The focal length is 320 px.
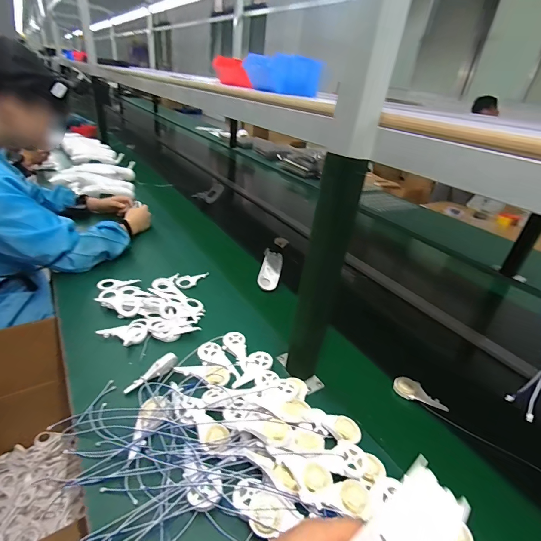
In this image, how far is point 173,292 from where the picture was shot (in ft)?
2.54

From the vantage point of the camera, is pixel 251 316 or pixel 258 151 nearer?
pixel 251 316

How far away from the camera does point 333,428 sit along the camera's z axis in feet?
1.63

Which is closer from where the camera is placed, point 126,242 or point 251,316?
point 251,316

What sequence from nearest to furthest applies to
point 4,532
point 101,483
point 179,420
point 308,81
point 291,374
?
point 101,483 → point 179,420 → point 291,374 → point 308,81 → point 4,532

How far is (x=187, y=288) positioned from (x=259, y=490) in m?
0.51

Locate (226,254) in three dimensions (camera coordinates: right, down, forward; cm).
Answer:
(-18.1, -6.5, 132.3)

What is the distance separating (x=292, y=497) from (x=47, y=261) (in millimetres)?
754

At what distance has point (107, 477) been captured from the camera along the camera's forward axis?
41.0 centimetres

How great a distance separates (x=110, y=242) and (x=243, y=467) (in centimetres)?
69.2

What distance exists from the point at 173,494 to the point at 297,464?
0.16m

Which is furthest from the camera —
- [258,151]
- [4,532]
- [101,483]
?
[258,151]

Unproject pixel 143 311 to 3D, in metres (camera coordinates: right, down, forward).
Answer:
(-0.280, 0.089, 0.702)

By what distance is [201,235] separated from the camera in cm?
133.9

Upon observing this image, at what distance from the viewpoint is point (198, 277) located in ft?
2.79

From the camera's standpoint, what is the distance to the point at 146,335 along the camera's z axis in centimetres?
63.6

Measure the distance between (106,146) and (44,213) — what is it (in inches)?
63.08

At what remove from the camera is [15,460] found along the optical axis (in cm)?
86.9

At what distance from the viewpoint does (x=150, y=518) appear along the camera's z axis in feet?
1.25

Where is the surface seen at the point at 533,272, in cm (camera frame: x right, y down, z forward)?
(84.9, 0.6, 103.1)

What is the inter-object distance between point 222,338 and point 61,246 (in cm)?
48.4

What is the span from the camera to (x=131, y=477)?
1.359ft

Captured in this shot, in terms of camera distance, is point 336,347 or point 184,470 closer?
point 184,470
